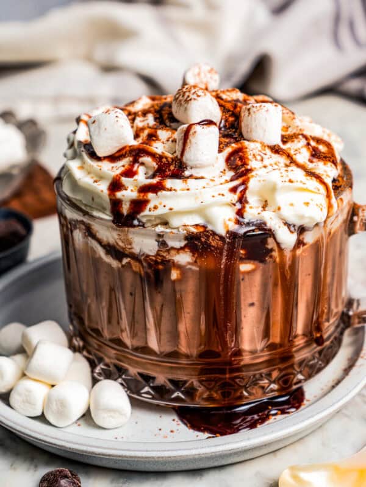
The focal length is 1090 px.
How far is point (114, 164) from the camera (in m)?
0.329
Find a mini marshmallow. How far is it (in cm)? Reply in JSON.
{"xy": [110, 405], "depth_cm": 33.1}
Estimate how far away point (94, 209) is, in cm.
32.7
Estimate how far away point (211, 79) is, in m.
0.370
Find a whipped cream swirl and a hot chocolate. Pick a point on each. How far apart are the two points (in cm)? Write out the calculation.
Whipped cream swirl: at (215, 185), depth ~ 31.4 cm
Hot chocolate: at (204, 244), depth ~ 31.4 cm
Difference in the image plane ~ 1.7 cm
Depth difference = 31.4 - 31.4 = 0.0 cm
Distance = sqrt(difference in the image plane**2 + depth difference**2) = sqrt(1.7**2 + 0.0**2) = 1.7 cm
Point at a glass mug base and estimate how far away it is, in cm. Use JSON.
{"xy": [208, 375], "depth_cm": 33.7}
